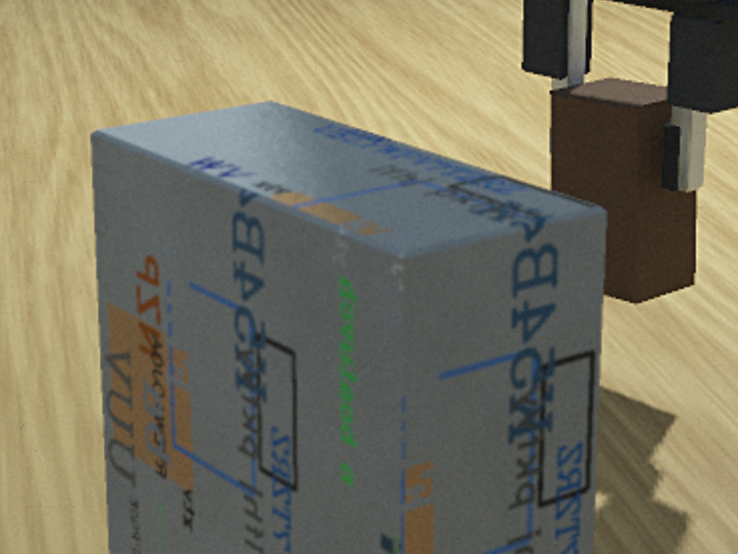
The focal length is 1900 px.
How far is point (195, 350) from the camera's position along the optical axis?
314 mm

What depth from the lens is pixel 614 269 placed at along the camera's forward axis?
2.196 ft

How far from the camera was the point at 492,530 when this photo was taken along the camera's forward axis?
287 millimetres

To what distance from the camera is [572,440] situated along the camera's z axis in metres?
0.293

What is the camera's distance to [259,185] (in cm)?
29.5

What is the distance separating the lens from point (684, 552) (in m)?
0.574

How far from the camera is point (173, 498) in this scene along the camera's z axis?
1.084 ft

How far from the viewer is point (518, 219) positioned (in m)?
0.278
